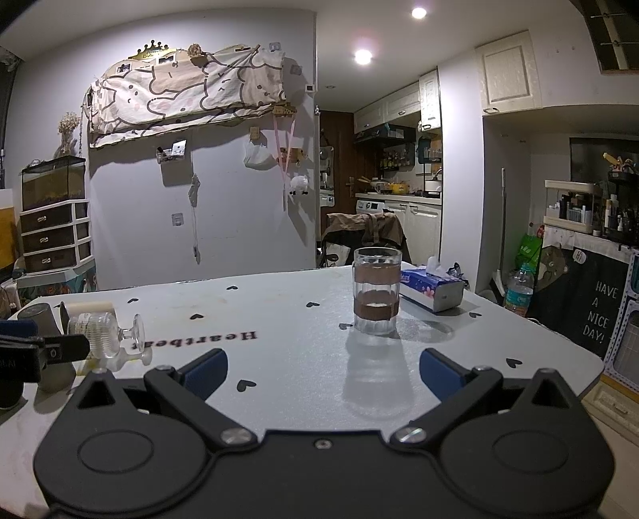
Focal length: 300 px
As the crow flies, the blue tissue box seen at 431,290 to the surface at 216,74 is one hundred twenty-nine centimetres.
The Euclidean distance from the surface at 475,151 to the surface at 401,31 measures eighty-nine centimetres.
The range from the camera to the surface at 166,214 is one hundred twenty centimetres.
